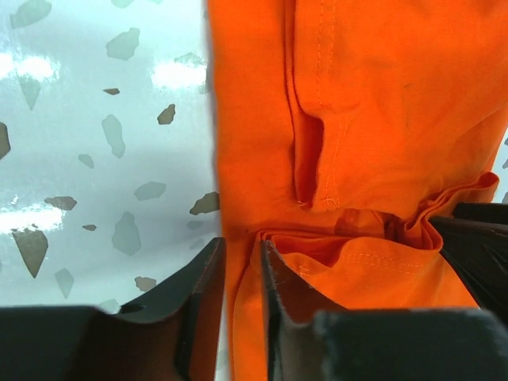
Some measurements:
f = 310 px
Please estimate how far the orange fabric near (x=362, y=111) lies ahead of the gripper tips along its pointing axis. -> 2.4 inches.
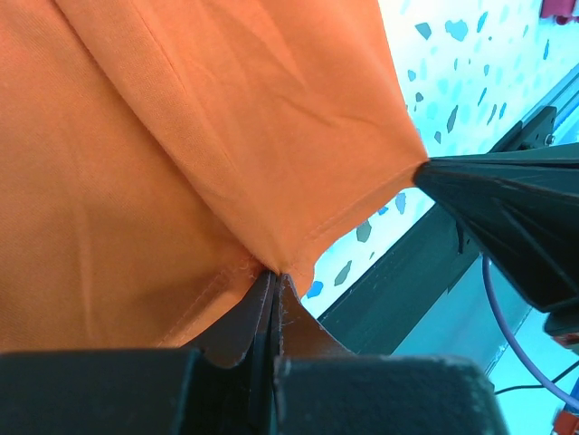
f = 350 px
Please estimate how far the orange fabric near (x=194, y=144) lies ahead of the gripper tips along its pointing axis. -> 0.6 inches.
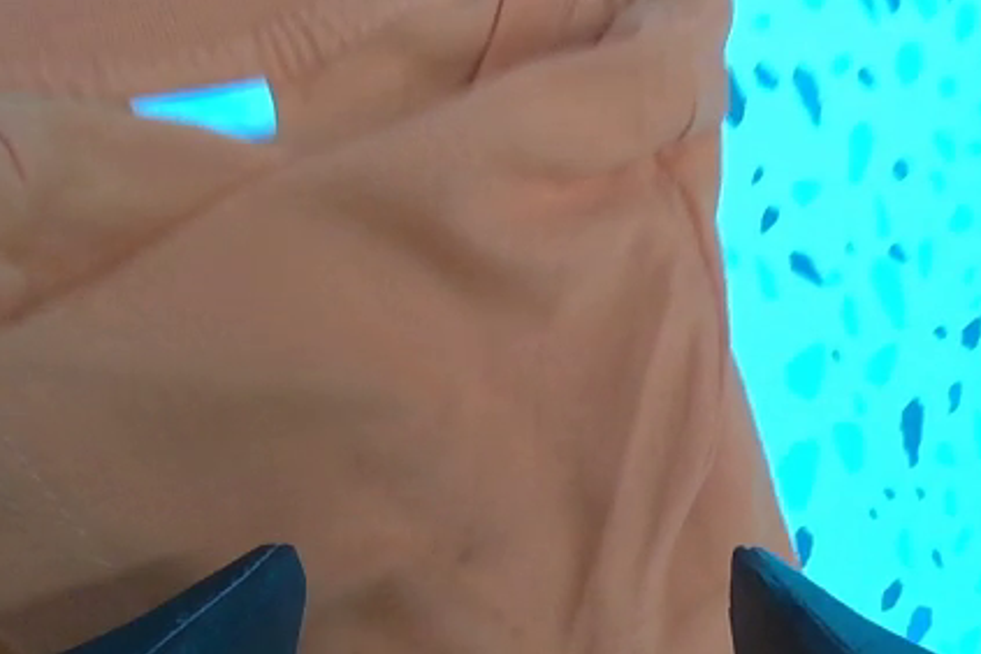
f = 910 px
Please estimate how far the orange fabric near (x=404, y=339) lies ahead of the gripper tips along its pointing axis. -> 2.2 inches.
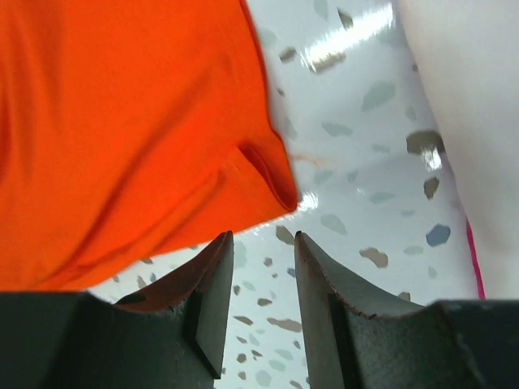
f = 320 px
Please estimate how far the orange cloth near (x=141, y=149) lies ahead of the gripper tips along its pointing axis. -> 4.1 inches.
